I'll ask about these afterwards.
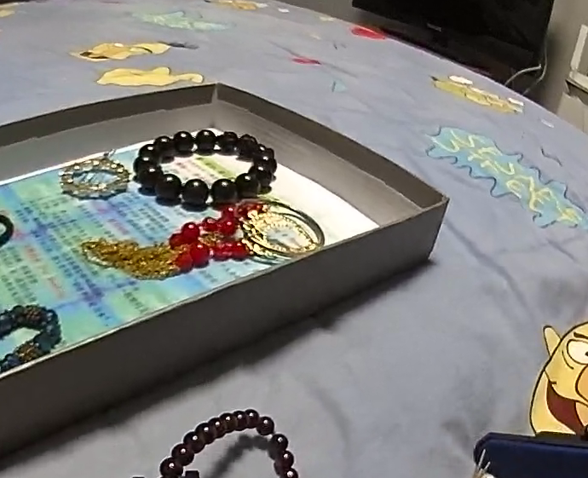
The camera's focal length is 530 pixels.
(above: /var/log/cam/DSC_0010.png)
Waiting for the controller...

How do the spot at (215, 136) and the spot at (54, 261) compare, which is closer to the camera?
The spot at (54, 261)
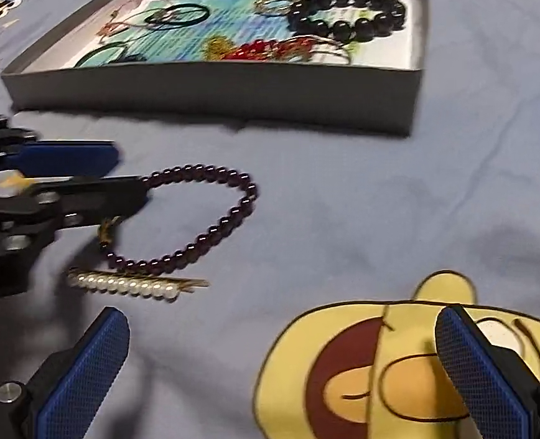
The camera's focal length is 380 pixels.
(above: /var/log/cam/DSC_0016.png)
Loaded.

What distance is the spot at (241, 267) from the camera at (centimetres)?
Around 14 centimeters
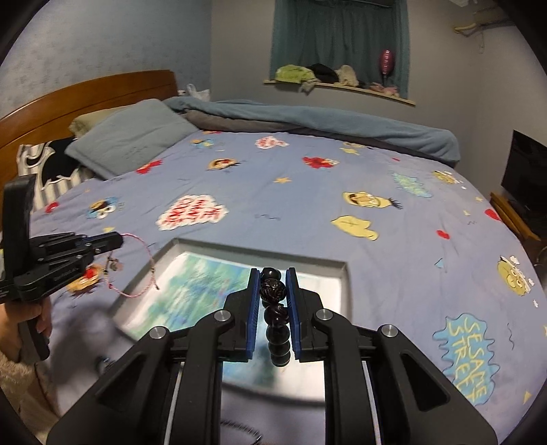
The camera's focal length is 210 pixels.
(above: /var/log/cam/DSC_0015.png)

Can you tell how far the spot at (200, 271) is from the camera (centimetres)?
Around 32 centimeters
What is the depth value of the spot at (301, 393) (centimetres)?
Around 16 centimeters
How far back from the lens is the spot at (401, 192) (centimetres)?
Around 53 centimeters
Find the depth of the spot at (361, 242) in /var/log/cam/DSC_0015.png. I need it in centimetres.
Around 36 centimeters
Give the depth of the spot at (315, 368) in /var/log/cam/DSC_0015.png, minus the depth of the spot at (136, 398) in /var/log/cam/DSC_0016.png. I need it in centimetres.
6 centimeters
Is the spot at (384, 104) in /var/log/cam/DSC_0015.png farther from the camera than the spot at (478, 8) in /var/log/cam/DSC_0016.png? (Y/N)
Y
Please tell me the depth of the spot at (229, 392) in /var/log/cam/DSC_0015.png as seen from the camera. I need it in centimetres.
Around 17 centimeters
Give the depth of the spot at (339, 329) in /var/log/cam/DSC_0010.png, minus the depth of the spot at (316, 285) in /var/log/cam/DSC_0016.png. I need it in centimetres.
7 centimeters
